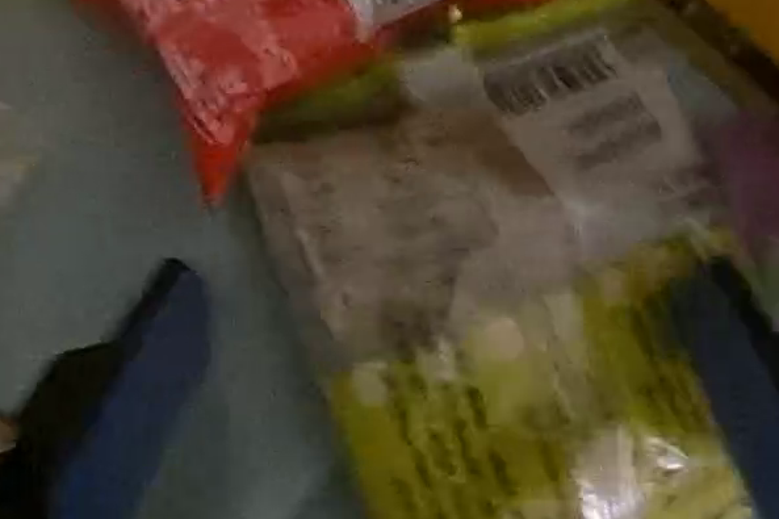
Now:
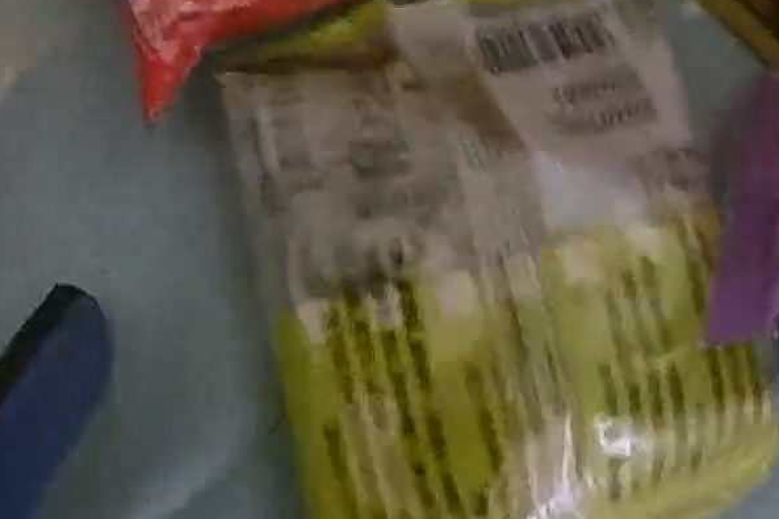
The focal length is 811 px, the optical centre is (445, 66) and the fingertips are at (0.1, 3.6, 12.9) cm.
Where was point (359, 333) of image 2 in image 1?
[417, 387]
